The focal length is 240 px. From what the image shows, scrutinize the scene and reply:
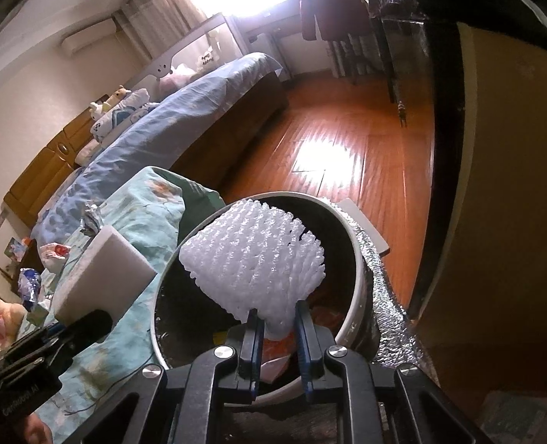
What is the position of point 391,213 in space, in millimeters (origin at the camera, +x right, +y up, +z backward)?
(384, 36, -711)

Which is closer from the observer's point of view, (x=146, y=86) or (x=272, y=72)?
(x=272, y=72)

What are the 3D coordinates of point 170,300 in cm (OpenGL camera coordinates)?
(-10.9, -8.0, -22.3)

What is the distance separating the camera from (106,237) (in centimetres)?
12.3

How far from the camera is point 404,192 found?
747 millimetres

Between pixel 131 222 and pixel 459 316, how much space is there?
0.47 meters

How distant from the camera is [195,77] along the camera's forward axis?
5.833 ft

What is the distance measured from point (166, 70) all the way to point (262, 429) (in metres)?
2.58

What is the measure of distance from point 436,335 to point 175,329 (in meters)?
0.39

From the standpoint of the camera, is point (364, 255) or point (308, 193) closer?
point (364, 255)

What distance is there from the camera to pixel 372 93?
1.43 metres

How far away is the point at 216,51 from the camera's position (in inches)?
60.89

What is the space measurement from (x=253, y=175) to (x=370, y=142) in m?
0.60

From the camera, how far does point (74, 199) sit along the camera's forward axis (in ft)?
1.83

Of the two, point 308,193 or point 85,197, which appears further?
point 308,193

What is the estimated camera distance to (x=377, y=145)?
987 millimetres

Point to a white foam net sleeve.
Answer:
[255,258]

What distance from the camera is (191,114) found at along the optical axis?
916 millimetres
